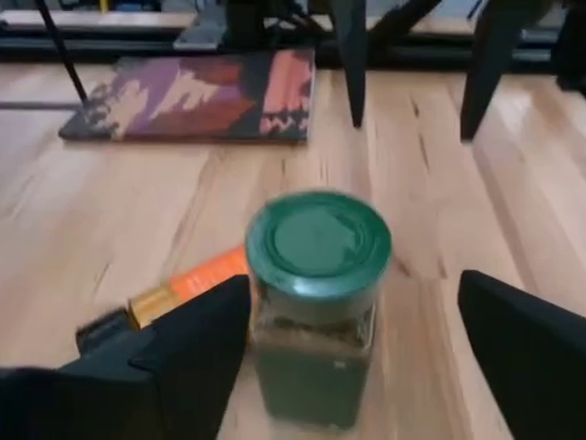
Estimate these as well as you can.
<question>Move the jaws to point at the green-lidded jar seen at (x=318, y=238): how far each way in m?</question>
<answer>left: 0.011 and up: 0.011</answer>
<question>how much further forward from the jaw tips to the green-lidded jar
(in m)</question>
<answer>0.014</answer>
